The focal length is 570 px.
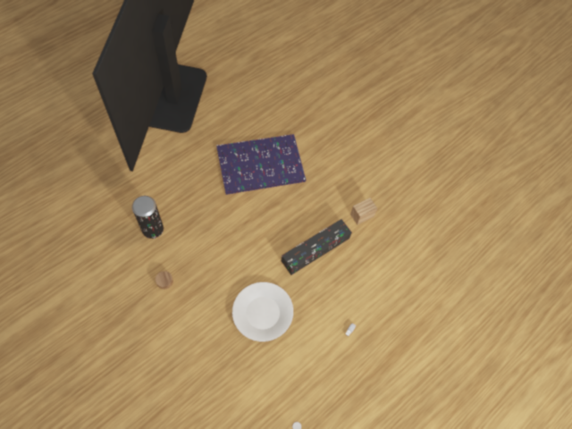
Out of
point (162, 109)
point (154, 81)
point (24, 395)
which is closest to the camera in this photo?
point (24, 395)

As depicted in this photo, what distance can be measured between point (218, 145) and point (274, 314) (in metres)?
0.480

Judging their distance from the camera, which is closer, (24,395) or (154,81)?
(24,395)

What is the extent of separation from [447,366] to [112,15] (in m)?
1.351

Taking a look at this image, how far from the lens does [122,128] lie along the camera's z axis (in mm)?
1263

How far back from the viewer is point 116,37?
3.705 ft

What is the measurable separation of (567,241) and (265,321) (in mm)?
820

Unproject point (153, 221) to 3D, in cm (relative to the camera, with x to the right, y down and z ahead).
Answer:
(-30.4, 1.6, 132.3)

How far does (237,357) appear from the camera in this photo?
4.235 ft

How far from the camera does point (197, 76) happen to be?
1.613 m

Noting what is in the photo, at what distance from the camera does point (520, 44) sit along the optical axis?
5.750 ft

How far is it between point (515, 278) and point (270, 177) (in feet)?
2.216

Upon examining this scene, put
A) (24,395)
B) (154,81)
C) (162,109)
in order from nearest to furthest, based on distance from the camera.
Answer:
1. (24,395)
2. (154,81)
3. (162,109)

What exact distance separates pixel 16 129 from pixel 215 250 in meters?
0.623

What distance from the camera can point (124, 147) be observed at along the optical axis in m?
1.299

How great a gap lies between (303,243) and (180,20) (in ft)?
2.285

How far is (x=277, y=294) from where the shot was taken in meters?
1.347

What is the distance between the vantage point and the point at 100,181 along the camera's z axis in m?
1.464

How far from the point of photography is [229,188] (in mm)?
1463

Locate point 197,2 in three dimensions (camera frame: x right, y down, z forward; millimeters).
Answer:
(-267, -645, 1747)

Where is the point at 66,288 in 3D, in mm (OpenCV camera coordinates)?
(-505, 170, 1341)

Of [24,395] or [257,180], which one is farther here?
[257,180]
